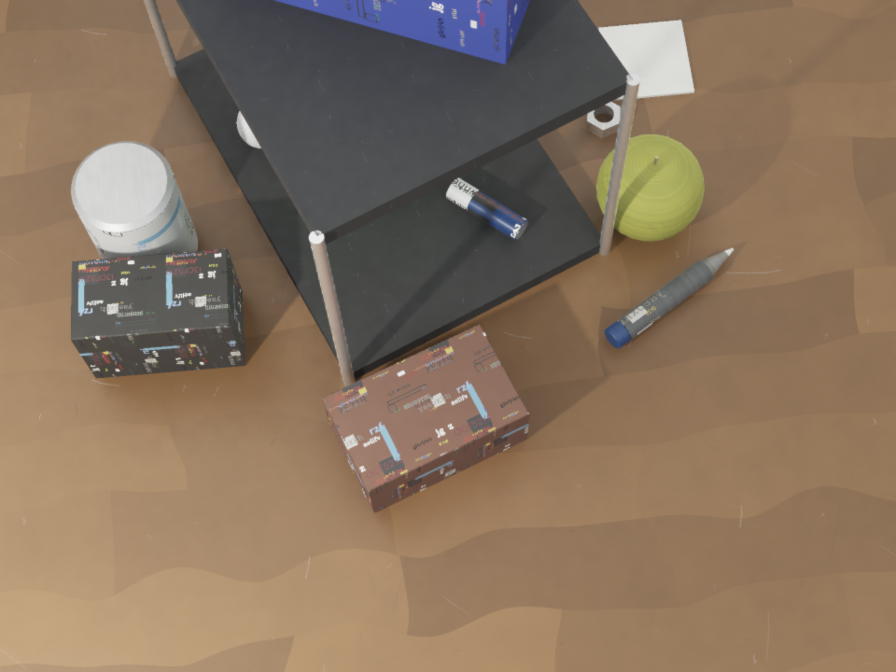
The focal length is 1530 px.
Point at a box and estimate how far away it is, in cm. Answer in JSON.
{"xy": [427, 417], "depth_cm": 107.7}
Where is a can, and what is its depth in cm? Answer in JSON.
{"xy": [132, 203], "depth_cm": 108.8}
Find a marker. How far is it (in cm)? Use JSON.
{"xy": [664, 300], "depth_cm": 115.1}
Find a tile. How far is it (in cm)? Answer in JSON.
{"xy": [653, 56], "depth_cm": 125.1}
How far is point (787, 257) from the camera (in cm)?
118.2
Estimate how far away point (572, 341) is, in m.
1.16
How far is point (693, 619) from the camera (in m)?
1.08
